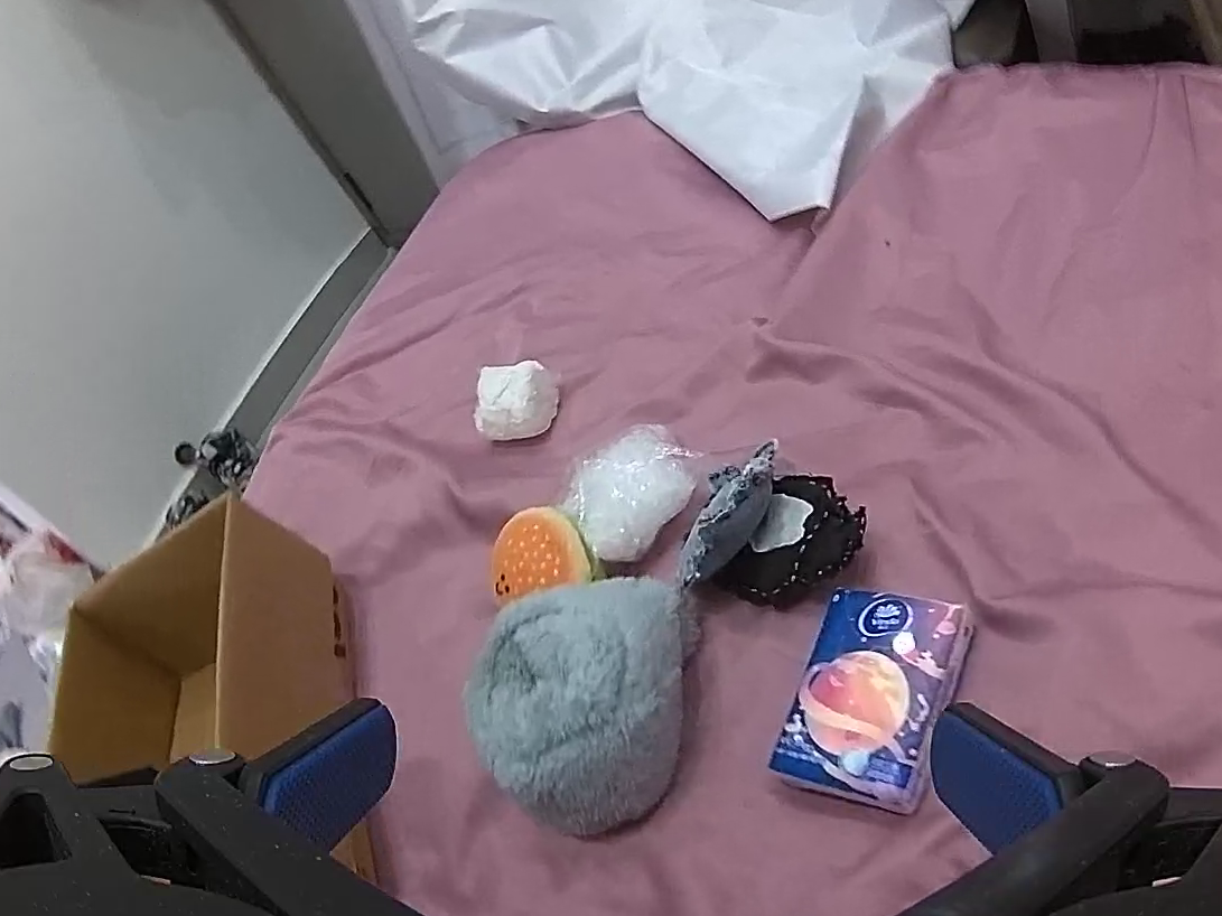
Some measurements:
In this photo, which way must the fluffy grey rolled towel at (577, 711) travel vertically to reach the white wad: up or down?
up
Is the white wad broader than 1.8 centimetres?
yes
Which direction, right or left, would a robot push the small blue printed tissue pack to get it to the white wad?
left
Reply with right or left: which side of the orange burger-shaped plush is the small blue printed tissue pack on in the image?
right
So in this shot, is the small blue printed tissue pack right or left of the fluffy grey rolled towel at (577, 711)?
right
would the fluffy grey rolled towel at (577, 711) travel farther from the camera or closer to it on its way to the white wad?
farther
